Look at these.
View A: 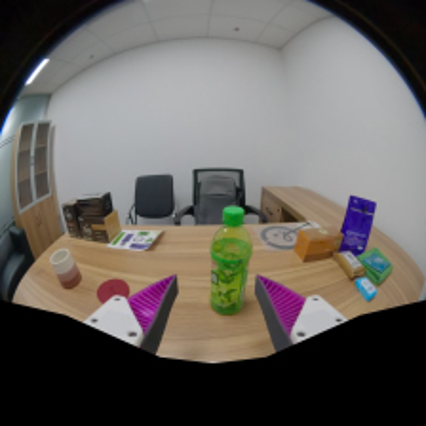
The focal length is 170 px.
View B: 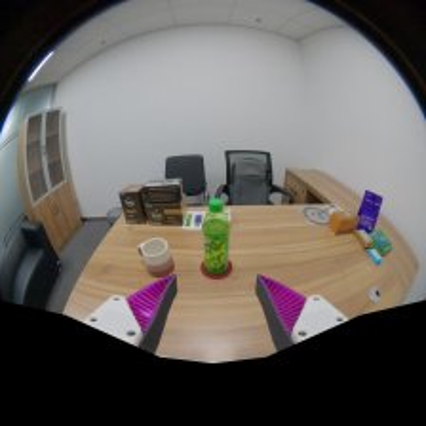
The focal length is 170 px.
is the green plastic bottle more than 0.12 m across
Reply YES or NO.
NO

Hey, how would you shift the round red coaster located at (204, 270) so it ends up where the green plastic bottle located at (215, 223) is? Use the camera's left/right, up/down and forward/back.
right: 0.030 m; up: 0.135 m; back: 0.085 m

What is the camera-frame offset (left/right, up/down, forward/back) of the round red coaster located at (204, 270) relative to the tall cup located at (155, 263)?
right: 0.123 m; down: 0.029 m; forward: 0.041 m

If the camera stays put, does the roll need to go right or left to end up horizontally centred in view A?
left

